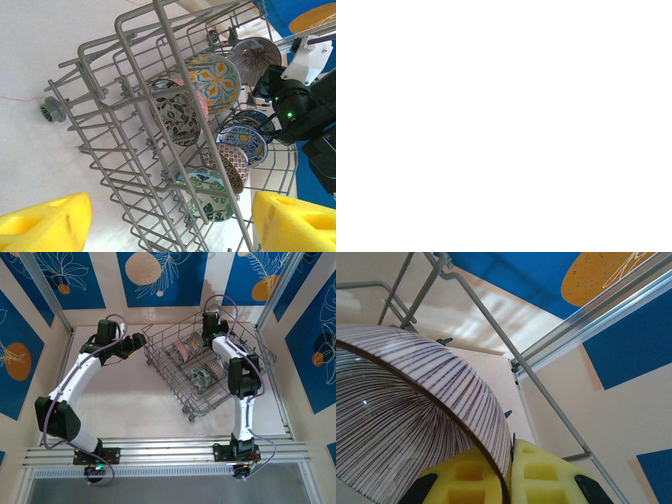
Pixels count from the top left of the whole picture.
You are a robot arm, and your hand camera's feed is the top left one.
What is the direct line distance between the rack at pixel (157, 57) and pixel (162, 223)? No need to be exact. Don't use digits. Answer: thirteen inches
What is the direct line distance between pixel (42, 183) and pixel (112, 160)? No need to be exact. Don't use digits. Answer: four inches
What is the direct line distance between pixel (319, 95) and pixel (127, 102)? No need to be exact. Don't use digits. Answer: eleven inches
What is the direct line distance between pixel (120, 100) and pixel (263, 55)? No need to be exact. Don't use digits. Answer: twelve inches
